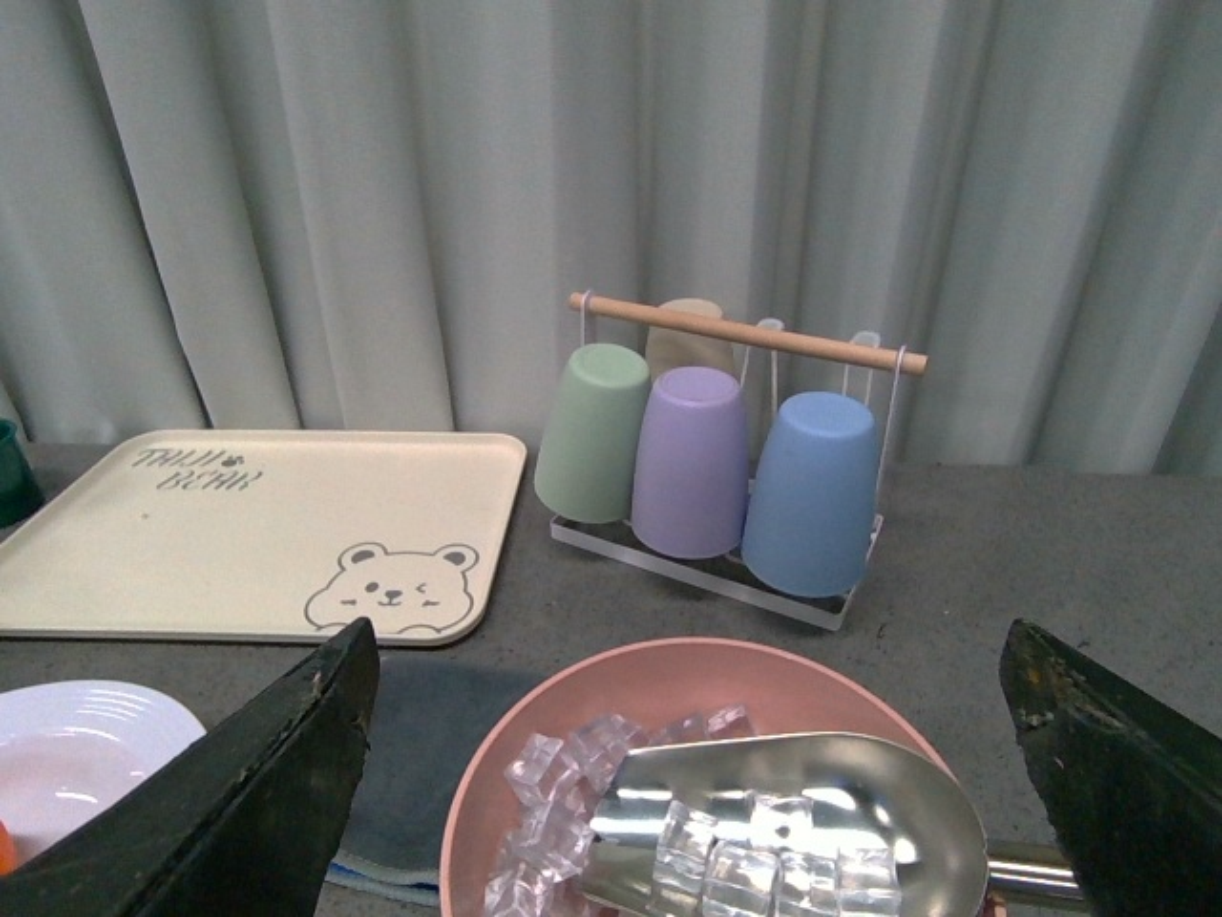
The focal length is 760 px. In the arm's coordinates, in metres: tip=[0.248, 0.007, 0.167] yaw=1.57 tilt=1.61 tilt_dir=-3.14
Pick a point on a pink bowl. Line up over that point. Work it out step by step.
Pink bowl: pixel (556, 717)
Where the gripper would land: below the picture
Offset right in the picture ~ -0.040 m
Offset up in the picture ~ 0.170 m
Picture right, in the arm's axes = (cos(yaw), sin(yaw)) = (cos(1.57), sin(1.57)) = (0.001, 1.000)
Picture up, in the arm's axes = (-sin(yaw), cos(yaw)) = (-1.000, 0.001)
Move = offset right * picture right + offset up * picture up = -0.040 * (0.001, 1.000) + 0.170 * (-1.000, 0.001) = (-0.170, -0.040) m
Goal = tip + move = (0.248, 0.007) + (-0.170, -0.040) = (0.078, -0.033) m
Length of the move = sqrt((-0.170)**2 + (-0.040)**2) = 0.175 m
Lined up before moving (within 0.02 m)? 0.175 >= 0.02, so no
